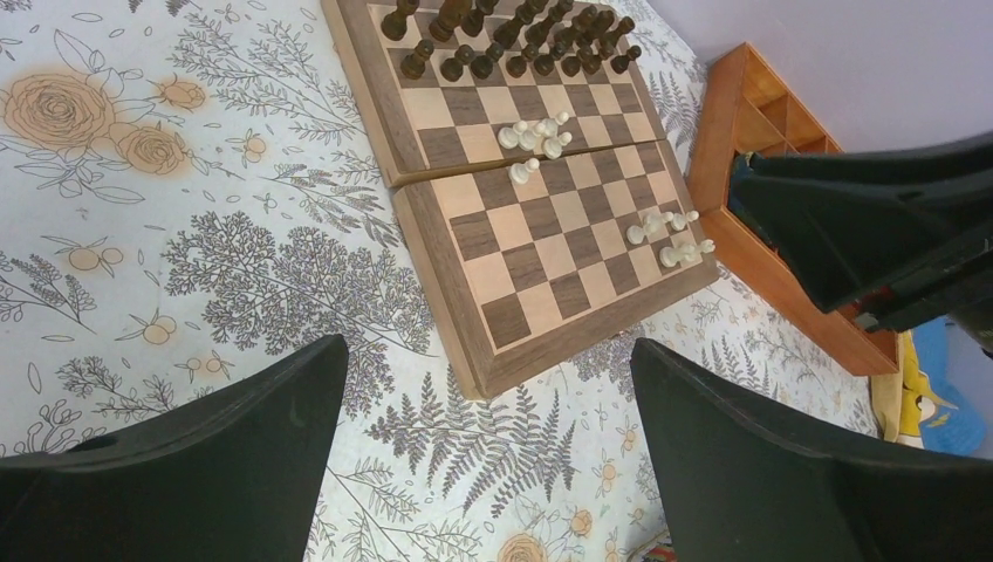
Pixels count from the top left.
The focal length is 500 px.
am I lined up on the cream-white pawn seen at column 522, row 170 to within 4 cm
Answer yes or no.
no
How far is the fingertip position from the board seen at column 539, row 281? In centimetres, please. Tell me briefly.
Roughly 21.0 cm.
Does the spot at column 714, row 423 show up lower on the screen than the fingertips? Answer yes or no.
Yes.
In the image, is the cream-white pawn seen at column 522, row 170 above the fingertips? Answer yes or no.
Yes.
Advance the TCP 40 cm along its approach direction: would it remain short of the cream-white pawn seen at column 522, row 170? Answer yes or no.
no
